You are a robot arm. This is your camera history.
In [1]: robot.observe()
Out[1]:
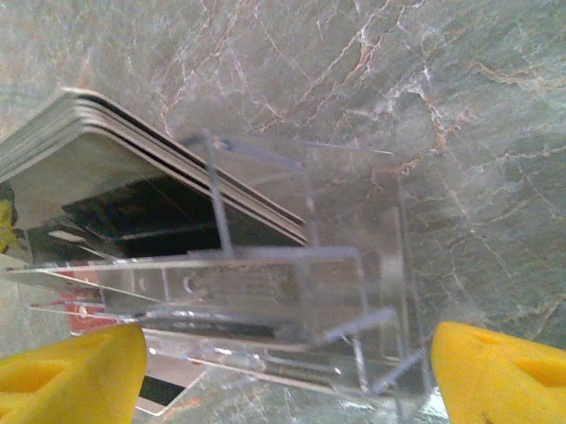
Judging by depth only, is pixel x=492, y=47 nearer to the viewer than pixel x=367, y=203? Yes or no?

Yes

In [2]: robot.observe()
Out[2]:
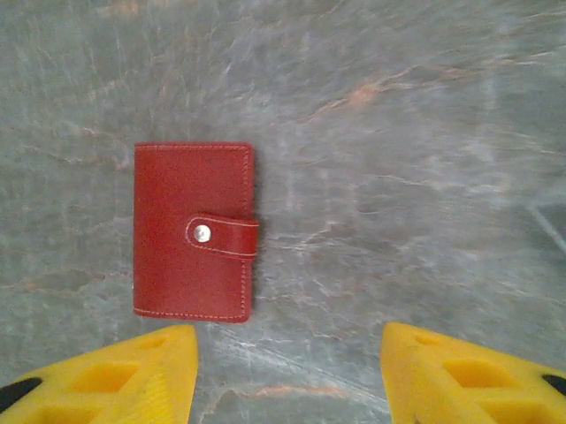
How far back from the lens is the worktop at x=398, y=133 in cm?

Approximately 18.3cm

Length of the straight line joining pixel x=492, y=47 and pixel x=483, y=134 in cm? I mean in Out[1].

Approximately 2.9cm

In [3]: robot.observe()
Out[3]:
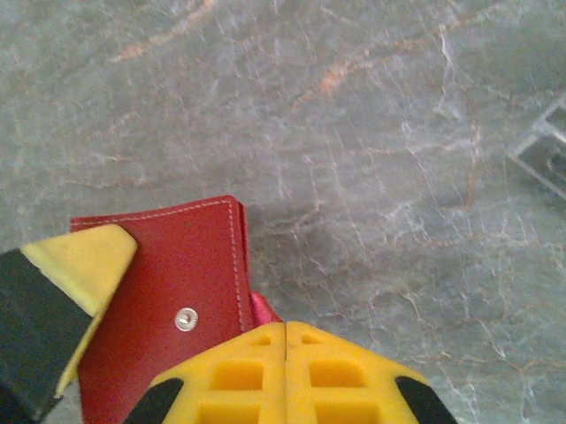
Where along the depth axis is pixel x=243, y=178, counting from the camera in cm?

Approximately 22.5cm

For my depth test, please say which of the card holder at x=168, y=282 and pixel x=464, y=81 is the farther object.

Pixel x=464, y=81

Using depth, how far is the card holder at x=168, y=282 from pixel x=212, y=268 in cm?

Approximately 2.1cm

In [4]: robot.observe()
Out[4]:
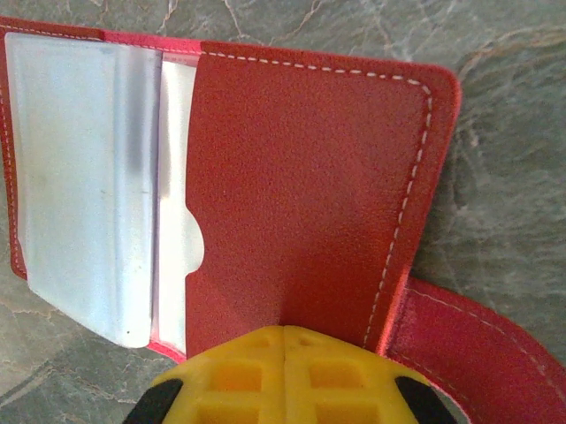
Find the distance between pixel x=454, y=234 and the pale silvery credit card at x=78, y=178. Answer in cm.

Approximately 10.5cm

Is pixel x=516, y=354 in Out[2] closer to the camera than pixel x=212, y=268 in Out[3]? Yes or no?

No

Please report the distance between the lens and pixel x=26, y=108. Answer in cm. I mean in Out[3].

Approximately 32.0cm

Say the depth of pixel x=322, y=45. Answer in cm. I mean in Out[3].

Approximately 20.5cm

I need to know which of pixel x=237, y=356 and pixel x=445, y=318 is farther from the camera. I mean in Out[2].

Pixel x=237, y=356

